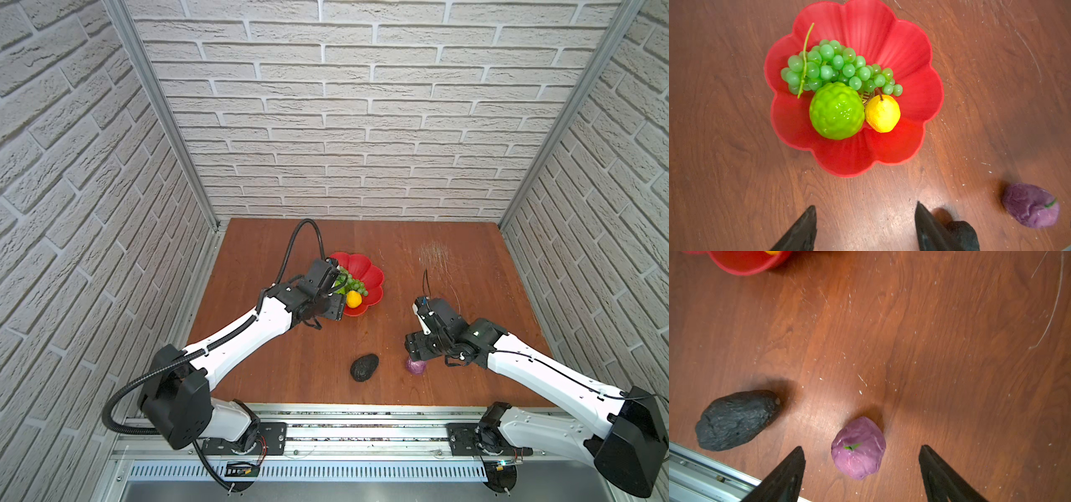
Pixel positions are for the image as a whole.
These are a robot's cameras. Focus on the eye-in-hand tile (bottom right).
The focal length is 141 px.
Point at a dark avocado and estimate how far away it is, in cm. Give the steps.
Position in the image: (736, 419)
Edge pixels: (729, 394), (746, 443)
Size in pixels = √((746 − 729)² + (443 − 394)²) = 52 px
Physical size ≈ 5.7 cm
Distance from the camera = focal length × physical size ÷ size in pixels = 141 × 5.7 ÷ 52 = 15.5 cm
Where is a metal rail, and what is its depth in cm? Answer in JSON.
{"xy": [701, 468], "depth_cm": 21.8}
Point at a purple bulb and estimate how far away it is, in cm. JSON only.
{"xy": [858, 448], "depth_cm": 13.8}
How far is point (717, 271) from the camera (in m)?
0.21
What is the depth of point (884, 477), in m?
0.19
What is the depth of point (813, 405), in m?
0.20
